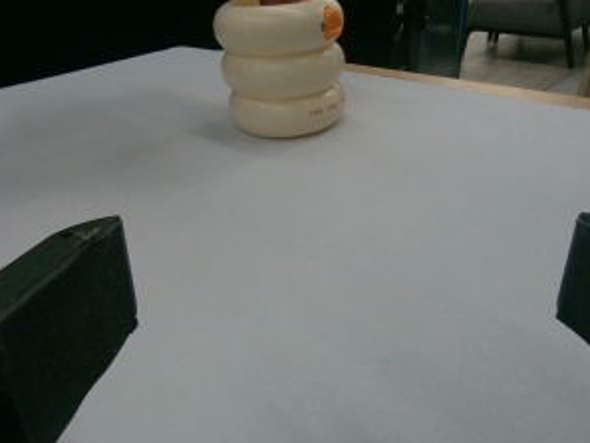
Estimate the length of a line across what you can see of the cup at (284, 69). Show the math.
Actual span ≈ 9.8 cm
Endpoints: (221, 69), (342, 69)
Span in the image = 342 - 221 = 121 px
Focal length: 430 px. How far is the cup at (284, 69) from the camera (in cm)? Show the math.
Distance = focal length × actual span / span in the image = 430 × 9.8 / 121 = 34.8 cm
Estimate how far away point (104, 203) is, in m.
0.292
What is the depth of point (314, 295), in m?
0.205
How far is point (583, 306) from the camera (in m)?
0.087
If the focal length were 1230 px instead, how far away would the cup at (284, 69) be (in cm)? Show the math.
Distance = focal length × actual span / span in the image = 1230 × 9.8 / 121 = 99.6 cm
